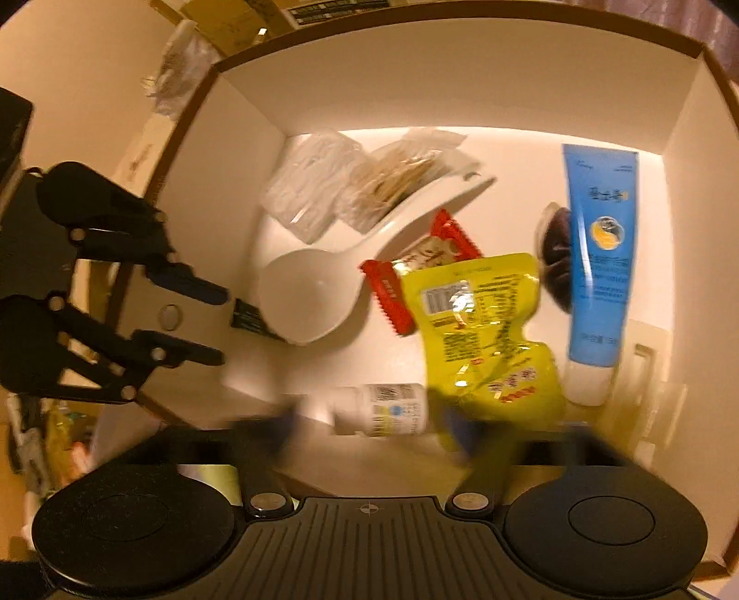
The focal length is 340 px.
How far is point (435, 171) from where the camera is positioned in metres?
0.21

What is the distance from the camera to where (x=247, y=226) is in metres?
0.28

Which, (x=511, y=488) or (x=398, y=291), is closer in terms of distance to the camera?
(x=511, y=488)

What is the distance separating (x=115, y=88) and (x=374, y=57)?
1.43m

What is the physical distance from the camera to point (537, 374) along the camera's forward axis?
0.17m

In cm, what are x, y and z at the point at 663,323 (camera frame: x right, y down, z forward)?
(18.3, 0.3, 15.5)

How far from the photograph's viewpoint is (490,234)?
21.0 centimetres

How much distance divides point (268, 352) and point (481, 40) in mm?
260

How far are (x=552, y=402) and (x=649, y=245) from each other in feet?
0.41

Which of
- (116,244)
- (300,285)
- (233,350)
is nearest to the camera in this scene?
(116,244)

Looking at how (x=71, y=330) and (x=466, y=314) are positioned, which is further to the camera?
(x=466, y=314)

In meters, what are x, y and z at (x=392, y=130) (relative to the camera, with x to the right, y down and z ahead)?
(0.020, -0.153, 0.252)

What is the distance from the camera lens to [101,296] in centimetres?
75.4

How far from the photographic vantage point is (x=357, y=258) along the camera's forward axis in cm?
22.5

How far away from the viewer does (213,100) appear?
0.21 m

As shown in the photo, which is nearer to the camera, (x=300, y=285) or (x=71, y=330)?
(x=71, y=330)

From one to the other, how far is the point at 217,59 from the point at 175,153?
0.84 m

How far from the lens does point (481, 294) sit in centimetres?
18.7

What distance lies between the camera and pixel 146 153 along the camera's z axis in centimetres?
99.2

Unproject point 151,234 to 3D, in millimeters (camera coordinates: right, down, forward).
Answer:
(-124, -48, 167)

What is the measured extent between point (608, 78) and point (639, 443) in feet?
0.68

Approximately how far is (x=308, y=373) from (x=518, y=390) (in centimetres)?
14.0

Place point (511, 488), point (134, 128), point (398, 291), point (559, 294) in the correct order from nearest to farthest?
point (511, 488) < point (559, 294) < point (398, 291) < point (134, 128)
